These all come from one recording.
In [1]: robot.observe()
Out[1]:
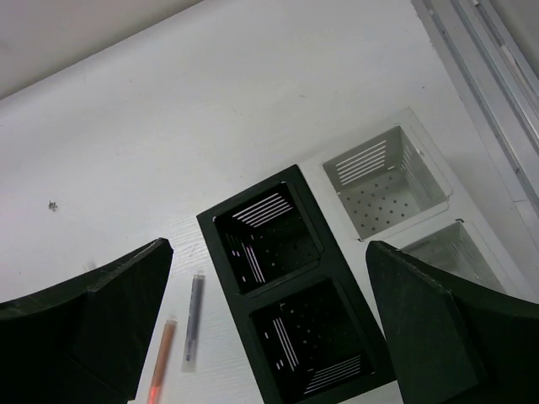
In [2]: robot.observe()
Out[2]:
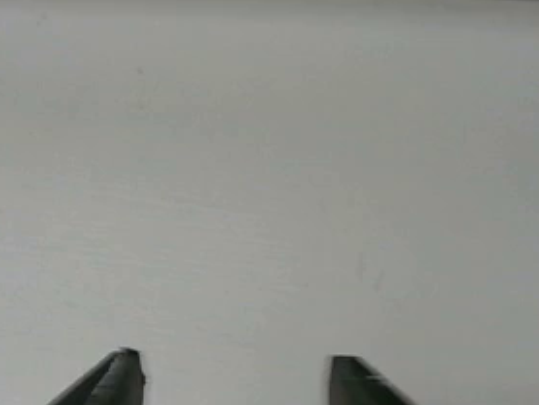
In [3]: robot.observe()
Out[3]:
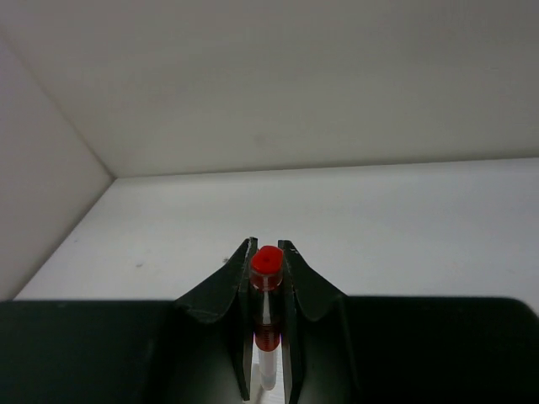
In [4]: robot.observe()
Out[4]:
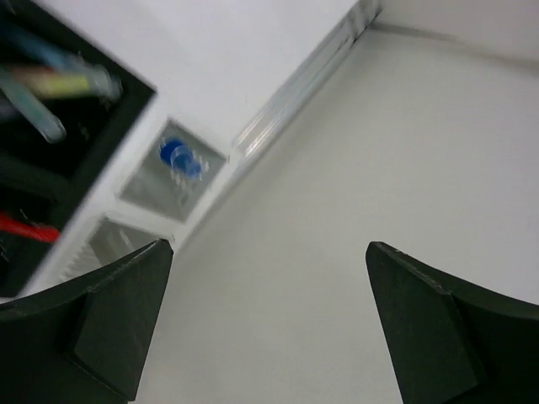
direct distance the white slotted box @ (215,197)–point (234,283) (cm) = 23.9
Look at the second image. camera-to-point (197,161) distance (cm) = 43.3
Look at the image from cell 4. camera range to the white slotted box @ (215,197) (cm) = 32.4
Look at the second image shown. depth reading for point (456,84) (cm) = 45.3
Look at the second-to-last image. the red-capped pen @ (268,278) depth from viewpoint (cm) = 9.8
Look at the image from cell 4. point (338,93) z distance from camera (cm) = 58.8
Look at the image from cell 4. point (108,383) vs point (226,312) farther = point (226,312)
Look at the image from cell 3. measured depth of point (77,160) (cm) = 89.6
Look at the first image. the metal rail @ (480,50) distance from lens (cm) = 41.9
